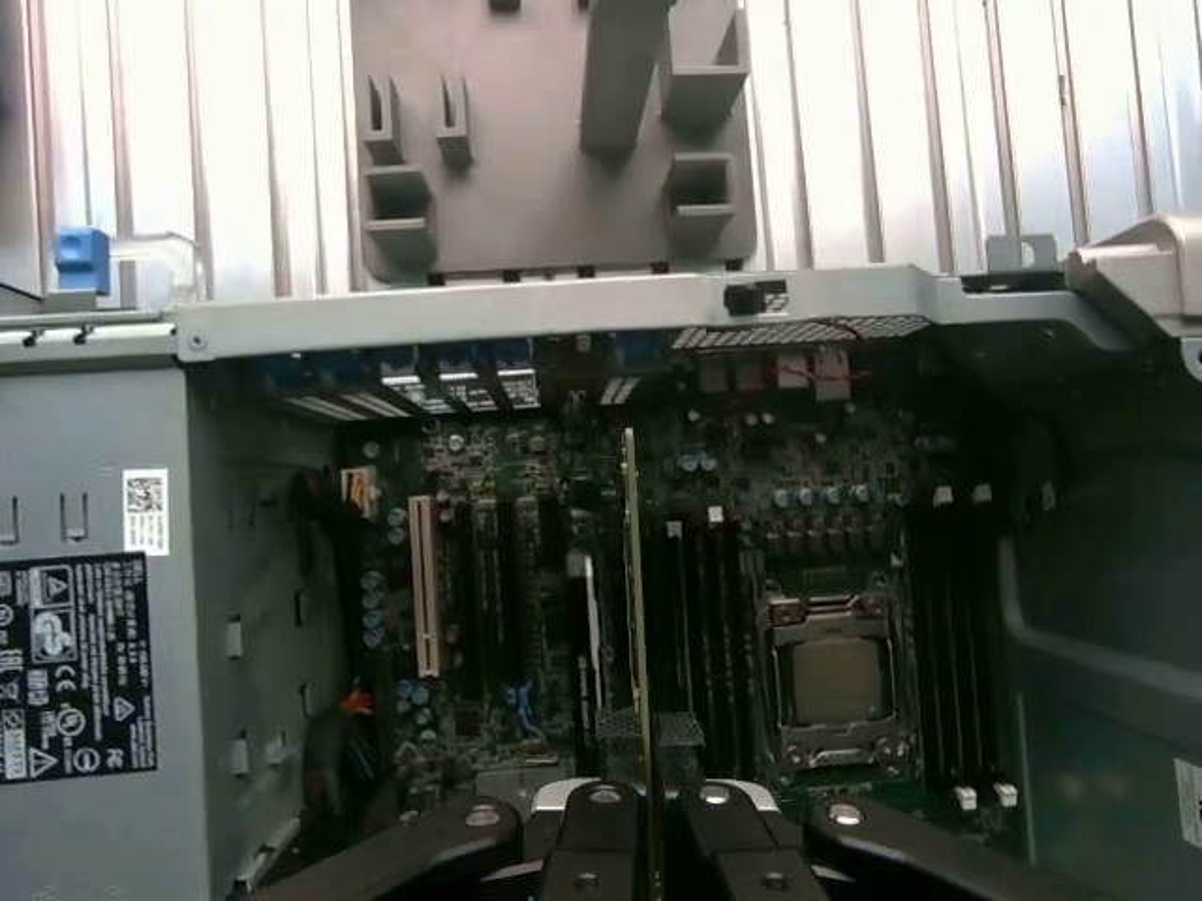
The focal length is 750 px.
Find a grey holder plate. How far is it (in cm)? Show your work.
Pixel: (477, 179)
Endpoints: (357, 141), (745, 122)
Span in pixels = √((745 - 357)² + (141 - 122)²) = 388 px
Physical span ≈ 20.2 cm
Distance from the camera = focal length × physical span / span in pixels = 750 × 20.2 / 388 = 39.0 cm
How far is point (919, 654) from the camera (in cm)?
37.5
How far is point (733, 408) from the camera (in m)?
0.372
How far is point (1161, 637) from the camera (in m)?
0.282
